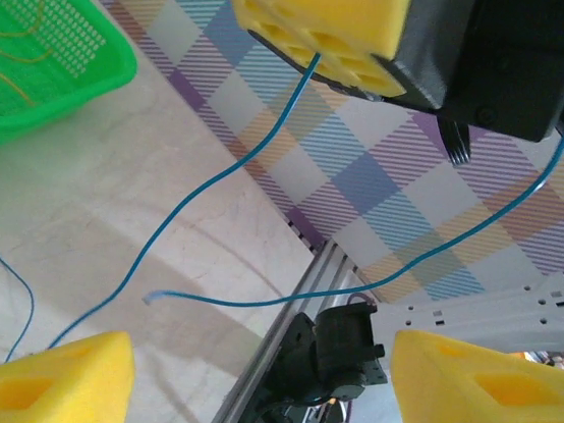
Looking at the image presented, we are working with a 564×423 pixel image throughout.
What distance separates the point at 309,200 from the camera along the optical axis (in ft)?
2.494

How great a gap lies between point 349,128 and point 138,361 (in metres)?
0.481

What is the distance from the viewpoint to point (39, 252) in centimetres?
37.8

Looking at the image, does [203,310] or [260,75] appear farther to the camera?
[260,75]

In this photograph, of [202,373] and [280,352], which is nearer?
[202,373]

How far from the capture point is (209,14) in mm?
681

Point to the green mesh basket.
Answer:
[61, 27]

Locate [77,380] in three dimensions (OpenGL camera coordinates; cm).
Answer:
(-3.5, -2.9, -6.7)

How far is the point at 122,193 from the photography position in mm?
485

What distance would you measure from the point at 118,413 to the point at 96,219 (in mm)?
398

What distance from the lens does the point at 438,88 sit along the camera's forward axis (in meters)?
0.108

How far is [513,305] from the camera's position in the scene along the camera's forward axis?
384mm

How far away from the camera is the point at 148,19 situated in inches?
28.52

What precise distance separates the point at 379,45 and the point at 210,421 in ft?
1.398

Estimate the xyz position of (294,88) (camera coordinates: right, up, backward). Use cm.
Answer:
(2.1, 21.1, -68.2)

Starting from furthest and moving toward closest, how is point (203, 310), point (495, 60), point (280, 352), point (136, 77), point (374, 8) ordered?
point (136, 77) → point (280, 352) → point (203, 310) → point (495, 60) → point (374, 8)

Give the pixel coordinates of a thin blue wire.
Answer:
(234, 166)

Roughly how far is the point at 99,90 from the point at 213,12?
35.0 cm

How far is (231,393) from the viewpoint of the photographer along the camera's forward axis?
0.450 metres
